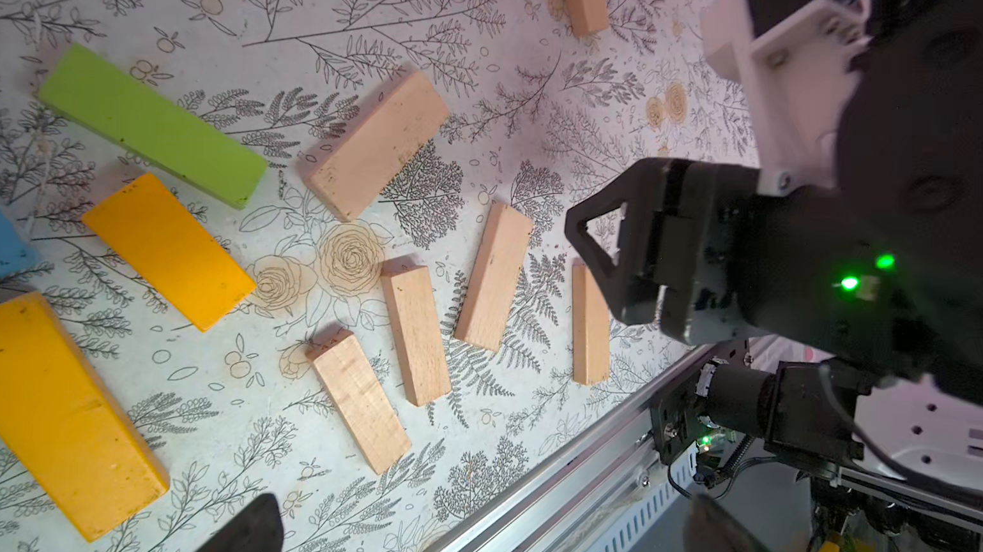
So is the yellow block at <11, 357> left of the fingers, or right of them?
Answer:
It's left for the yellow block at <11, 357>.
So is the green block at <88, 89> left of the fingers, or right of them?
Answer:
It's left for the green block at <88, 89>.
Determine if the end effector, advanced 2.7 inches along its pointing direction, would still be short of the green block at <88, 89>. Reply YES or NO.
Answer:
YES
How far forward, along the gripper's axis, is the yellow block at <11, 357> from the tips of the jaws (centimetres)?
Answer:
The yellow block at <11, 357>: 6.0 centimetres.
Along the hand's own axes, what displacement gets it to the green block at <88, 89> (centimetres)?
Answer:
The gripper should go 15.2 centimetres to the left, 7.2 centimetres up and 11.2 centimetres forward.
